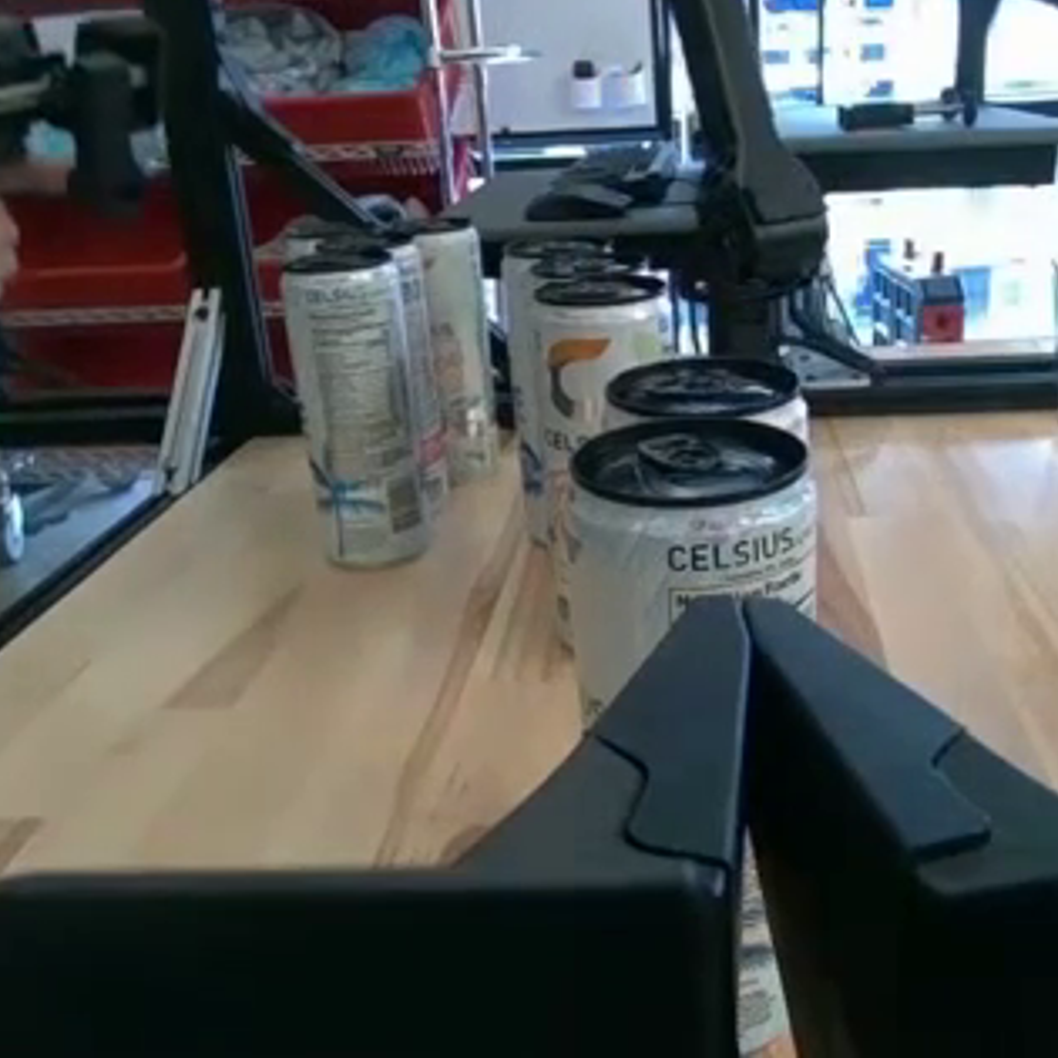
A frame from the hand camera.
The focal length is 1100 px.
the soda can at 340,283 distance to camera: 51 centimeters
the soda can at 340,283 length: 16 centimeters
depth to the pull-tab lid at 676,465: 21 centimeters
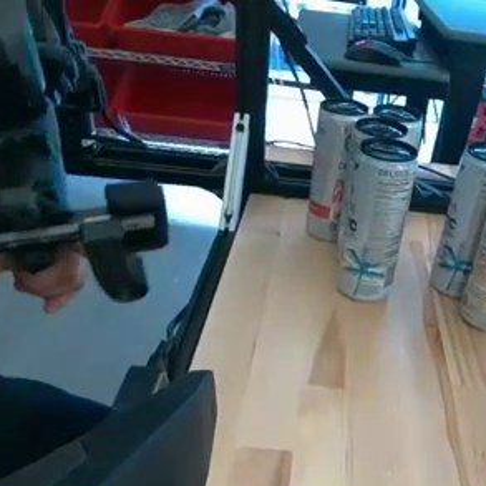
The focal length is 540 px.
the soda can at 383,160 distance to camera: 47 centimeters
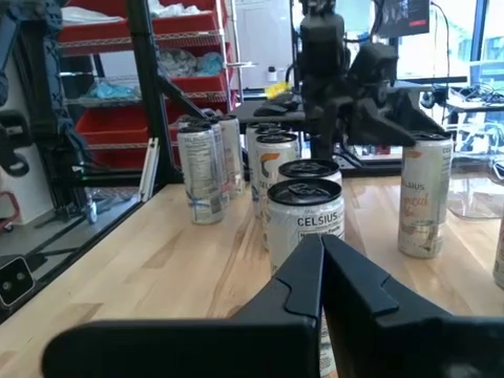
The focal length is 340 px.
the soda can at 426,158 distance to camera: 38 centimeters
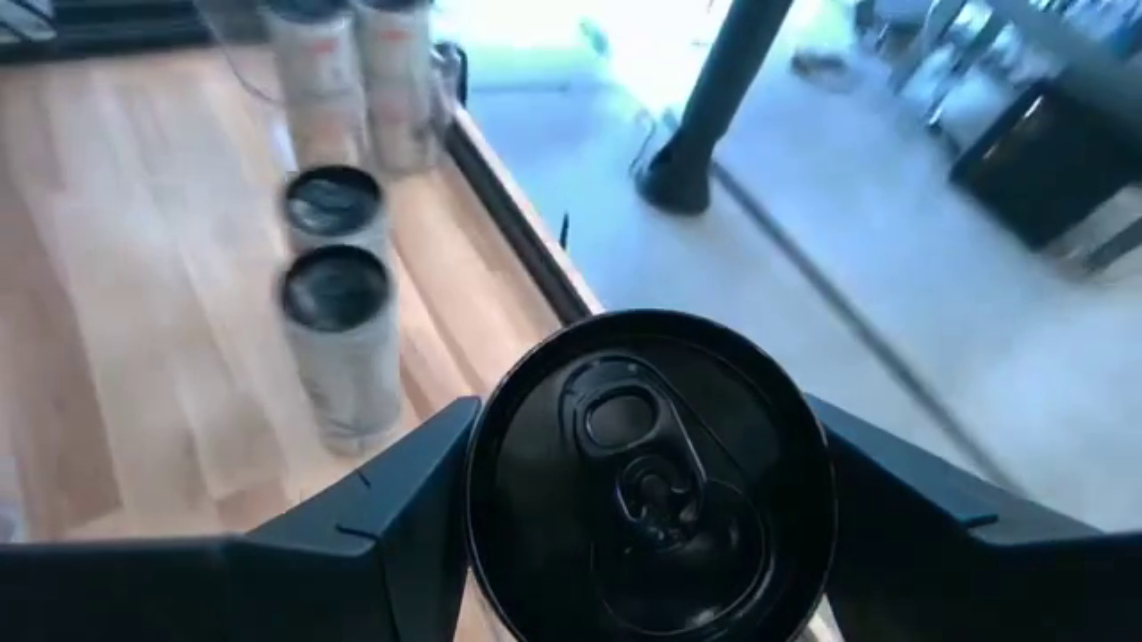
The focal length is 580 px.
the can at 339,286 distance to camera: 29 centimeters
